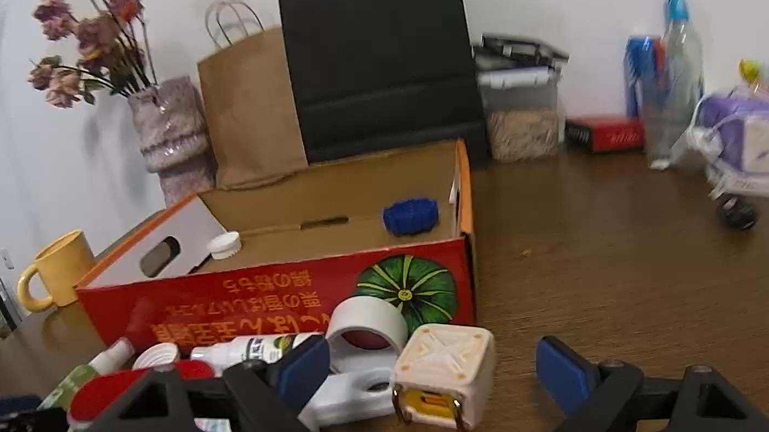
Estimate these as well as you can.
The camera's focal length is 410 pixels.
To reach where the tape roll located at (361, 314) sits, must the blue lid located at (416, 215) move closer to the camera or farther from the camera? closer
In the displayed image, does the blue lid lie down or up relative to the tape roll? up
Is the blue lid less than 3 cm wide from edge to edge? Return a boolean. false
